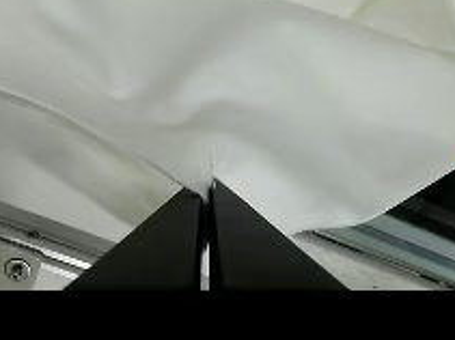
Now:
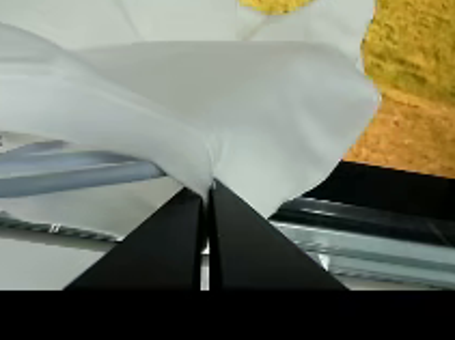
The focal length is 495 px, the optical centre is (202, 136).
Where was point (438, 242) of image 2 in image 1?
out of view
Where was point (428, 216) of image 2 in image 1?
out of view
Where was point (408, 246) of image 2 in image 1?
[452, 246]
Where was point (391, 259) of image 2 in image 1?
[432, 255]
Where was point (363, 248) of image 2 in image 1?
[408, 239]
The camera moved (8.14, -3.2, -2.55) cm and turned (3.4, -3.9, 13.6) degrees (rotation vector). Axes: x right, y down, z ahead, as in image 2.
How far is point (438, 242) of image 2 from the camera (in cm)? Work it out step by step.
In image 1: out of view, so can't triangulate
Depth by eye ≈ 42.3 cm
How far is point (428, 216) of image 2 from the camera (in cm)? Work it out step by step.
In image 1: out of view, so can't triangulate
Depth by eye ≈ 41.7 cm
